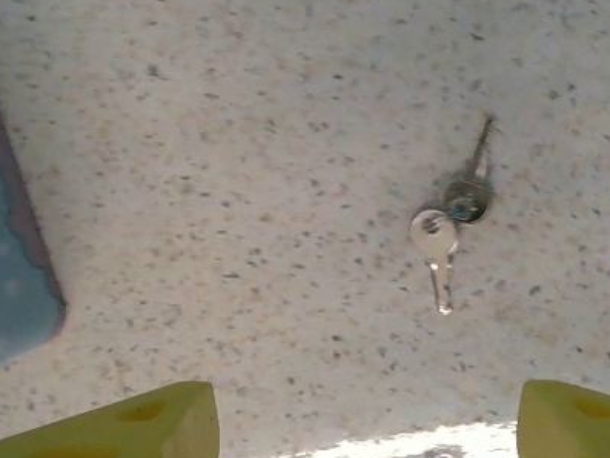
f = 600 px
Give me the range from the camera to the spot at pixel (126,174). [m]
0.199 metres

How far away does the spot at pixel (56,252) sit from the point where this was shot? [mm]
214 millimetres

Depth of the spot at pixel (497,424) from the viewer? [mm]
174 millimetres

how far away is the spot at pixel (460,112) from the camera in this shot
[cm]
16.1 centimetres

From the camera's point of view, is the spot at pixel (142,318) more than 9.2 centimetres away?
yes

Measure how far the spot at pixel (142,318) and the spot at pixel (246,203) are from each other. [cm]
5.6 centimetres

